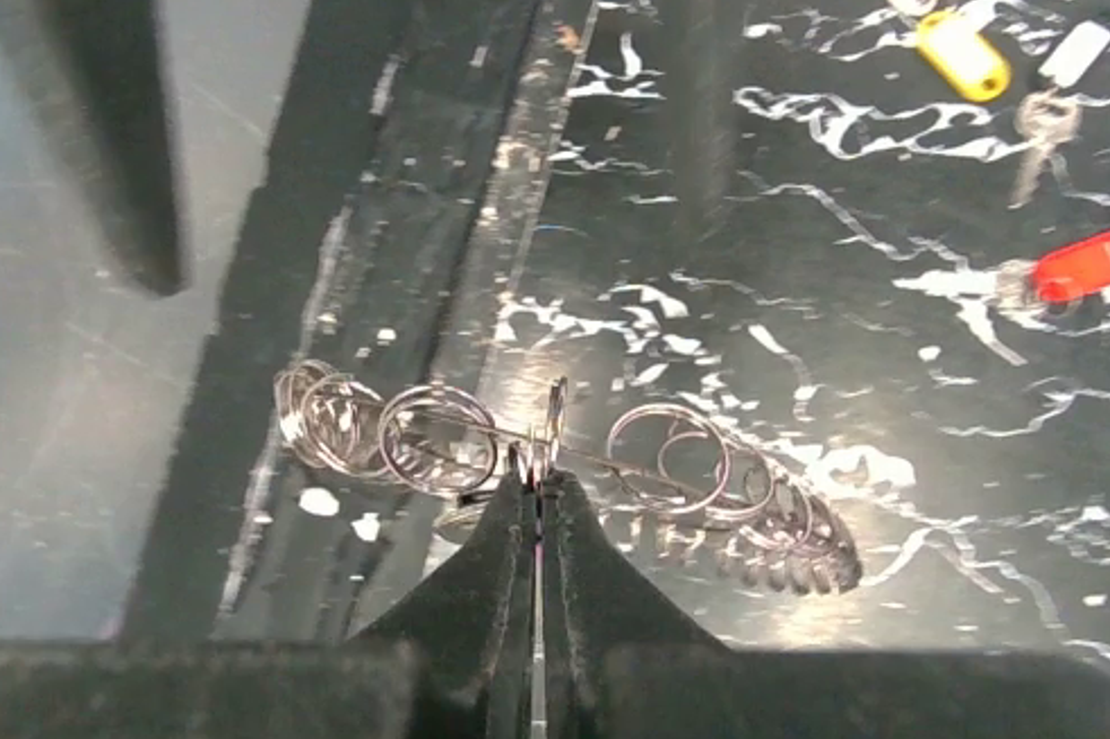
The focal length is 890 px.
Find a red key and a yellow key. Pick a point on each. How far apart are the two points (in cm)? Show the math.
Red key: at (1104, 261), depth: about 38.7 cm
Yellow key: at (948, 41), depth: about 40.8 cm
Gap across the image: about 12.0 cm
Depth gap = 40.8 - 38.7 = 2.1 cm
Straight-line distance = sqrt(gap across the image^2 + depth gap^2) = sqrt(12.0^2 + 2.1^2) = 12.2 cm
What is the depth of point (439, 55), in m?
0.459
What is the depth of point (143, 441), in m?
0.467
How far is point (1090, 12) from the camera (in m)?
0.402
